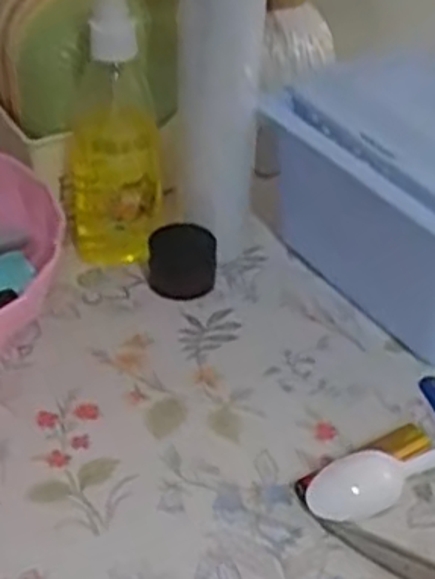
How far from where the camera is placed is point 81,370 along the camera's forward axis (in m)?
0.530

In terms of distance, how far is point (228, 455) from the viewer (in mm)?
480

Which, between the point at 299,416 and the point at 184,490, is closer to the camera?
the point at 184,490

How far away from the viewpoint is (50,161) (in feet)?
1.984

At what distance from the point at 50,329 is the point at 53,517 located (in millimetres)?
153

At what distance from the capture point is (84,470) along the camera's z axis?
46.7 cm

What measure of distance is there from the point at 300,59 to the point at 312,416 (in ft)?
0.937

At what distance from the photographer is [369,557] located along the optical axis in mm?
430

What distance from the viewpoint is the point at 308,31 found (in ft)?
2.197

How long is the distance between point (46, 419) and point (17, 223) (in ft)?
0.505

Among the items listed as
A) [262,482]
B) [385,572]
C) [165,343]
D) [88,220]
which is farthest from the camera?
[88,220]

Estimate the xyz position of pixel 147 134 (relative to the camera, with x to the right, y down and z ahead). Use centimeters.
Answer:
(-4.4, -9.7, 58.7)

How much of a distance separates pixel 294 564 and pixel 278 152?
28.0cm

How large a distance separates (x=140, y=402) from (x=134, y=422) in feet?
0.058

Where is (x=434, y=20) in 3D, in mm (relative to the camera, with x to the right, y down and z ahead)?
(140, -173, 621)

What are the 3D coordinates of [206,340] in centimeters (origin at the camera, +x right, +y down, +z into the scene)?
(-0.7, 3.2, 56.2)

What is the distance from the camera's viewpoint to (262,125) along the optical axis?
592 millimetres

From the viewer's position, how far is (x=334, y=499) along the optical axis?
0.448 meters

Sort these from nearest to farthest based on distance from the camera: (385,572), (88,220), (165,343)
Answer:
(385,572)
(165,343)
(88,220)

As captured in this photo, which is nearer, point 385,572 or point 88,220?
point 385,572

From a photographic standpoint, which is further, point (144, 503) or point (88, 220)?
point (88, 220)

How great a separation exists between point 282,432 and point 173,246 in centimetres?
16.7

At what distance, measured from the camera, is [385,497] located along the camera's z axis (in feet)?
1.482
